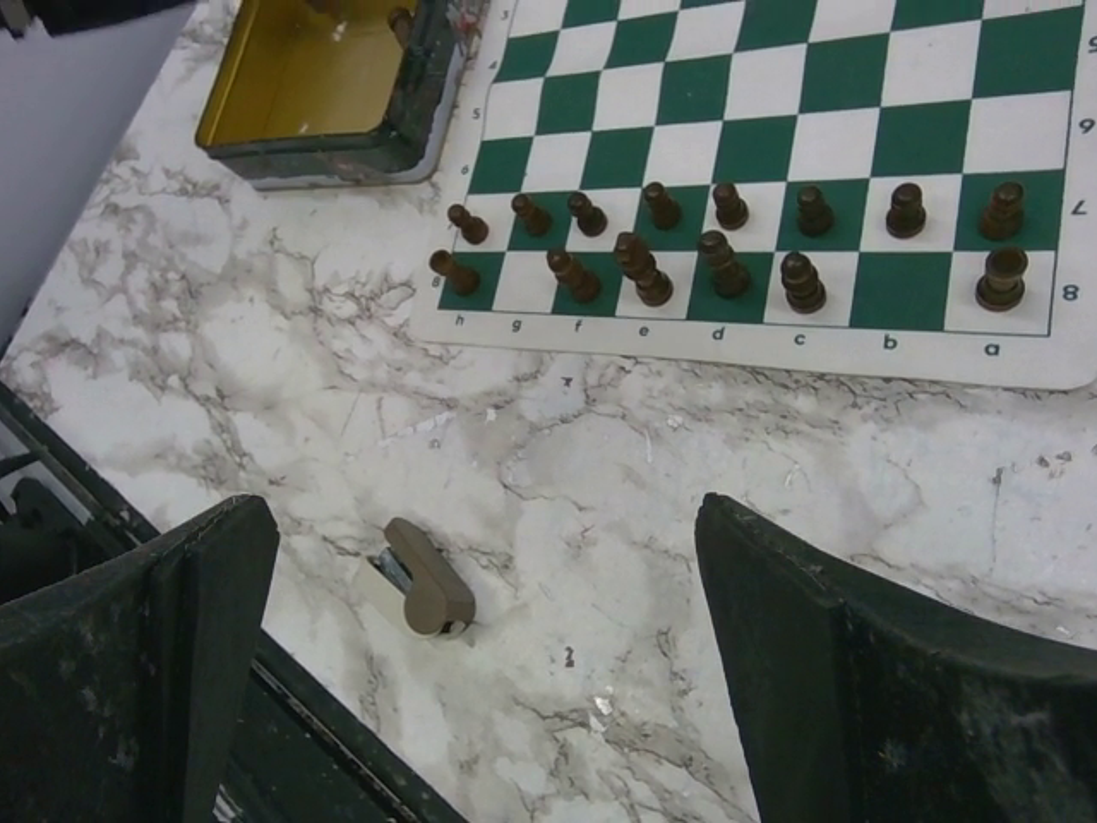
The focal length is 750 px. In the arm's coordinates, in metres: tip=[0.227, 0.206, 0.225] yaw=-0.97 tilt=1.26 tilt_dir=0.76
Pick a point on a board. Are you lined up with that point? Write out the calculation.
Board: pixel (849, 98)
Going straight down, the gripper lands at: (716, 603)
Gap right in the picture ~ 0.090 m
Gap up in the picture ~ 0.230 m
Picture right, in the arm's axes = (cos(yaw), sin(yaw)) = (cos(-0.97), sin(-0.97)) = (0.565, -0.825)
Picture up, in the arm's axes = (-sin(yaw), cos(yaw)) = (0.825, 0.565)
Move = gap right * picture right + gap up * picture up = 0.090 * (0.565, -0.825) + 0.230 * (0.825, 0.565) = (0.241, 0.056) m
Target = tip + move = (0.227, 0.206) + (0.241, 0.056) = (0.468, 0.262) m
Length of the move = sqrt(0.241**2 + 0.056**2) = 0.247 m
Lined up (within 0.02 m)? 0.247 >= 0.02, so no
